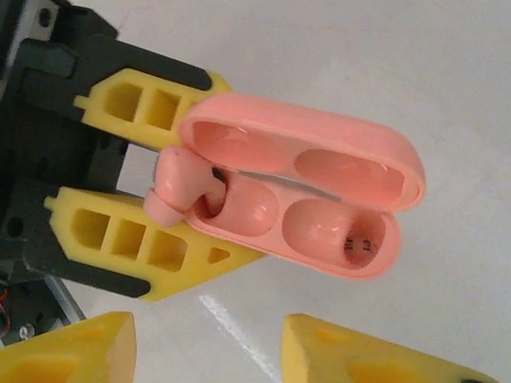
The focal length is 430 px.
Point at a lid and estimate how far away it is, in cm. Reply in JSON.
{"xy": [282, 142], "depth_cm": 10.0}
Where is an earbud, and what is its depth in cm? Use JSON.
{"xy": [184, 178], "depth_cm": 11.0}
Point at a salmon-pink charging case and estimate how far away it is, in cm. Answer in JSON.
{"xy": [297, 183], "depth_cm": 11.2}
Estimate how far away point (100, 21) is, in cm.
15.5
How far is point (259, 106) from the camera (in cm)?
9.7
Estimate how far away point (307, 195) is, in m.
0.11
